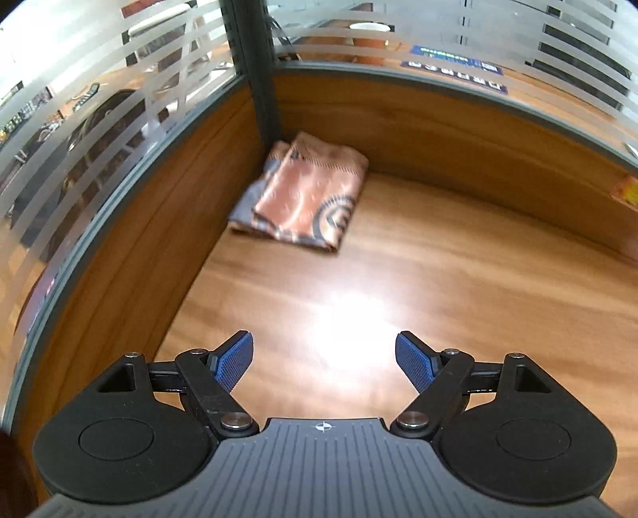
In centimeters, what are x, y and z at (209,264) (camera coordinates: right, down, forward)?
(-13.0, 0.1, 31.9)

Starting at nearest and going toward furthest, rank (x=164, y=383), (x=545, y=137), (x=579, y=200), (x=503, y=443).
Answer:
(x=503, y=443) < (x=164, y=383) < (x=545, y=137) < (x=579, y=200)

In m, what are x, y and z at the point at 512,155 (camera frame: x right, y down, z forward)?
(0.203, -0.117, 0.264)

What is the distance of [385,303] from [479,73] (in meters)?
0.247

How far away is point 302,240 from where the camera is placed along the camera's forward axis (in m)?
0.320

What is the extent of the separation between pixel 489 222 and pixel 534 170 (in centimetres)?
9.0

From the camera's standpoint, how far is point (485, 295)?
0.283 meters

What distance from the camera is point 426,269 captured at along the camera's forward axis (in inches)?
11.93

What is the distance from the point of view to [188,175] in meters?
0.251

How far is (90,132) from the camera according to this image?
0.487ft

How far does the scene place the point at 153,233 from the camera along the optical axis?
0.755ft

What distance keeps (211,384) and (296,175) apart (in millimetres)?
299

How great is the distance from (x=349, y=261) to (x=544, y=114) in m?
0.265

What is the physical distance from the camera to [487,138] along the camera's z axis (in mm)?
263

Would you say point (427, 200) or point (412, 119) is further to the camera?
point (427, 200)

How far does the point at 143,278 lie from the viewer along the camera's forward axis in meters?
0.232

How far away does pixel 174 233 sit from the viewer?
0.848ft

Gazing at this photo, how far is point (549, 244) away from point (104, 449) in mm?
436

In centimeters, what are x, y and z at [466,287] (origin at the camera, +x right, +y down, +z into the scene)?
(14.7, 2.5, 29.0)

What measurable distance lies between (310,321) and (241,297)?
0.249ft

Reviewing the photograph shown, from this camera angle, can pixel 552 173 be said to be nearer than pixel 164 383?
No

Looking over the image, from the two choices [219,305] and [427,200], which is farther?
[427,200]

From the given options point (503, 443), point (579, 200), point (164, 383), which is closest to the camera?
point (503, 443)
